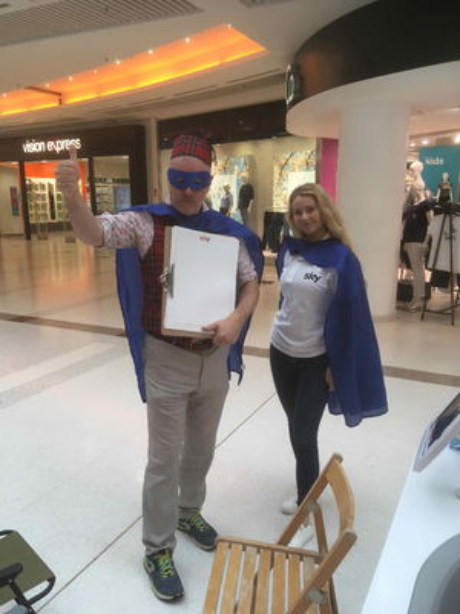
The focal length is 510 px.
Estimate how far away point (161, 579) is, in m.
2.13
